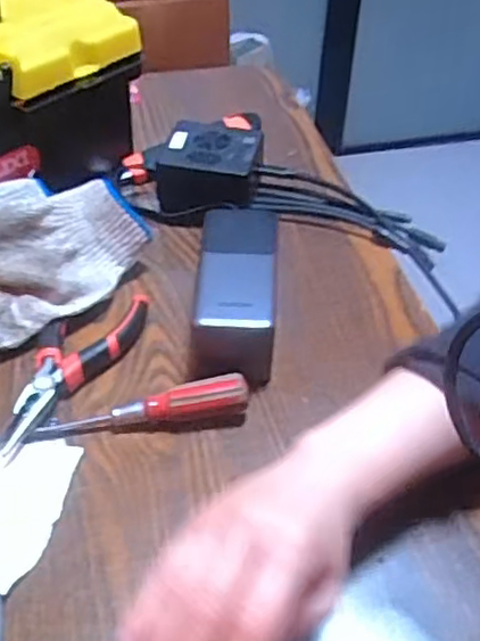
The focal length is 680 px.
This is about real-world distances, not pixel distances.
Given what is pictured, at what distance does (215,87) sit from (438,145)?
1.458 metres

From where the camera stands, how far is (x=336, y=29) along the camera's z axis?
6.963 feet

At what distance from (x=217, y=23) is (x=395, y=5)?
0.848 meters

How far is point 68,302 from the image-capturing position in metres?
0.484

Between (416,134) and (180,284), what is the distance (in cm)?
174.6

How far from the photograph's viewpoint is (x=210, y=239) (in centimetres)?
49.7

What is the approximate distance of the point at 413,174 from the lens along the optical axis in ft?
7.036

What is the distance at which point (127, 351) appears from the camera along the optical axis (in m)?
0.475

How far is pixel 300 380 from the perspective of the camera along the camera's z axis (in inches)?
18.33

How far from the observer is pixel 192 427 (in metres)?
0.427

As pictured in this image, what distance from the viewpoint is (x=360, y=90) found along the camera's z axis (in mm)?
2145

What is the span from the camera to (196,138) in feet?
1.970

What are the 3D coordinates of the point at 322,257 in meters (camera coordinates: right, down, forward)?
(0.065, -0.045, 0.568)

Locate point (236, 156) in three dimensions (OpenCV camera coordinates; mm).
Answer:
(-5, -127, 589)

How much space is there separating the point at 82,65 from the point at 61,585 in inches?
15.79

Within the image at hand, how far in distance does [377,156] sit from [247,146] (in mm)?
1583

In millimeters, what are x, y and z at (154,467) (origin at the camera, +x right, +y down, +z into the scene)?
(-52, 90, 402)
